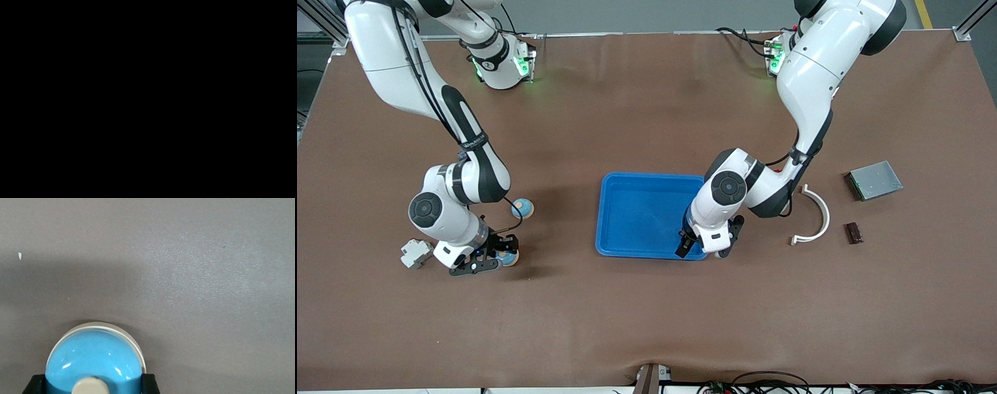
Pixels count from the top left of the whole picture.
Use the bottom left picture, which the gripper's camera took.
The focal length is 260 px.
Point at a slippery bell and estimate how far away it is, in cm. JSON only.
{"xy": [92, 384], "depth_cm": 13.2}
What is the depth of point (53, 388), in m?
0.141
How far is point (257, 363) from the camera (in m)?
0.178
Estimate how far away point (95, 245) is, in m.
0.178
